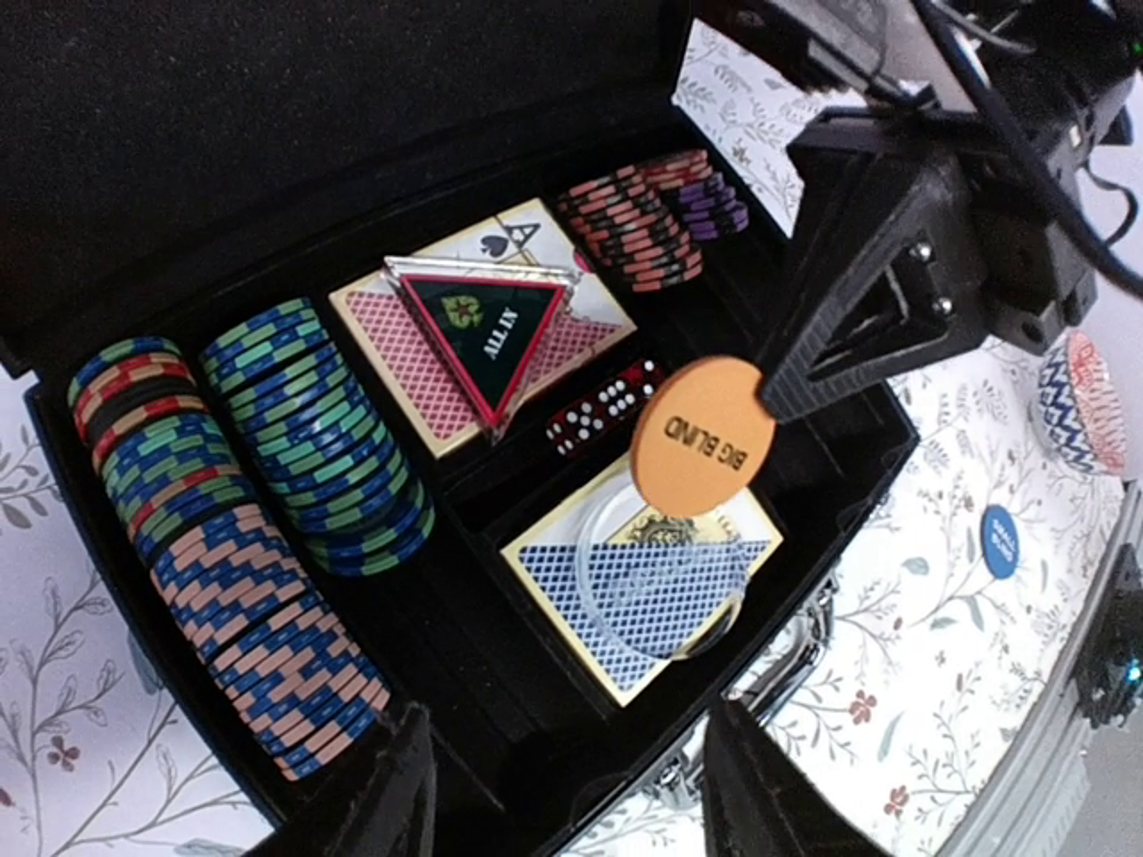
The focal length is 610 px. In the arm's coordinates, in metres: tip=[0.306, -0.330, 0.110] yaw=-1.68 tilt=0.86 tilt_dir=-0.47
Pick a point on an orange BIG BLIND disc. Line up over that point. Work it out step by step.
Orange BIG BLIND disc: at (704, 432)
Going straight down, the gripper lands at: (459, 685)
Gap right in the picture ≈ 0.051 m
Gap up in the picture ≈ 0.068 m
Picture right, in the arm's axes = (cos(yaw), sin(yaw)) = (cos(-1.68), sin(-1.68)) = (-0.109, -0.994)
Picture up, in the arm's axes = (-sin(yaw), cos(yaw)) = (0.994, -0.109)
Move = gap right × picture right + gap up × picture up = 0.051 × (-0.109, -0.994) + 0.068 × (0.994, -0.109) = (0.062, -0.058) m
Target = tip + move = (0.306, -0.330) + (0.062, -0.058) = (0.368, -0.388) m
Distance to move = √(0.062² + (-0.058)²) = 0.085 m
Already lined up (within 0.02 m)? 0.085 ≥ 0.02, so no
